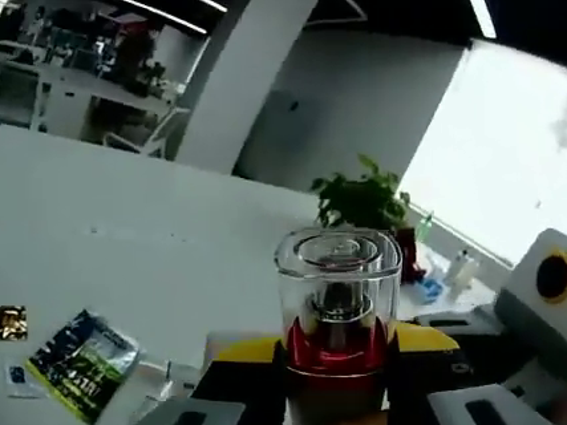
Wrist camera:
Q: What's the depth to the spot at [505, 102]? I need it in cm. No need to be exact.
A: The spot at [505, 102] sits about 173 cm away.
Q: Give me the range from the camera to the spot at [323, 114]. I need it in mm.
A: That's 3158 mm.
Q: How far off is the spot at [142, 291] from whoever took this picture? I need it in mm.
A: Looks like 440 mm.
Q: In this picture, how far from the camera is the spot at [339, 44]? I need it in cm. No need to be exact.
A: It's roughly 314 cm from the lens.
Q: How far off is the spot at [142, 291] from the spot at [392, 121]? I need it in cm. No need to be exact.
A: I'd say 268 cm.
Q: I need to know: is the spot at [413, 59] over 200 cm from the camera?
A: Yes.
